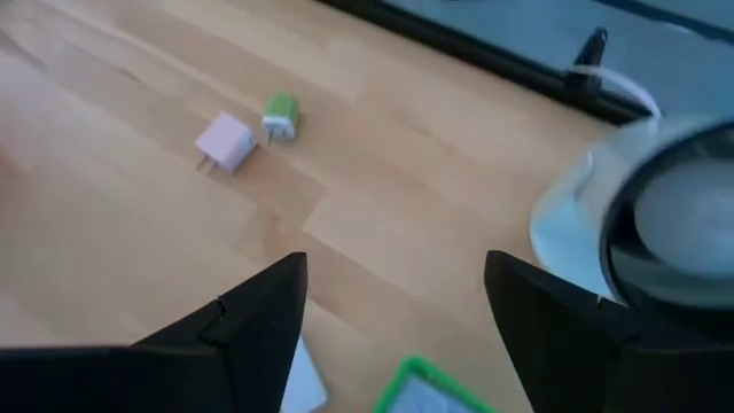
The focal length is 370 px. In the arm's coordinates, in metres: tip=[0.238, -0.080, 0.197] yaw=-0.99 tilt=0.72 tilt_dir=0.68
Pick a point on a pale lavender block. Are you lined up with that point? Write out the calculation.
Pale lavender block: pixel (225, 142)
Going straight down, the gripper lands at: (400, 317)
Gap right in the image ≈ -0.159 m
Gap up in the image ≈ 0.156 m
Image right, in the arm's axes = (cos(yaw), sin(yaw)) = (cos(-0.99), sin(-0.99)) = (0.549, -0.836)
Image up, in the arm's axes = (-sin(yaw), cos(yaw)) = (0.836, 0.549)
Move = gap right · image right + gap up · image up = -0.159 · (0.549, -0.836) + 0.156 · (0.836, 0.549) = (0.043, 0.219) m
New position = tip + move = (0.238, -0.080) + (0.043, 0.219) = (0.281, 0.139) m
Length of the move = √(0.043² + 0.219²) = 0.223 m
Lined up (within 0.02 m)? 0.223 ≥ 0.02, so no
